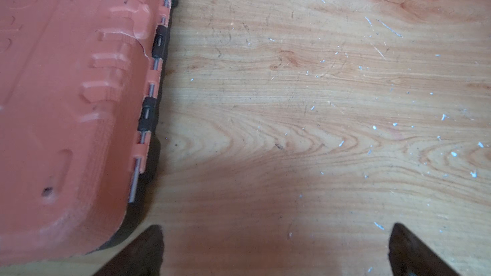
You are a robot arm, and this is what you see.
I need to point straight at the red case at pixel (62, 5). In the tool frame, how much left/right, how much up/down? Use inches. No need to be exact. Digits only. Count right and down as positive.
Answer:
-6, -3
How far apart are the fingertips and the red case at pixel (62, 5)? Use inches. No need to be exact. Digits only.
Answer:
8
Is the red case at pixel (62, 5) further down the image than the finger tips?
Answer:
no
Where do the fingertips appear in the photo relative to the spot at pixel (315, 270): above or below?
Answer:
above
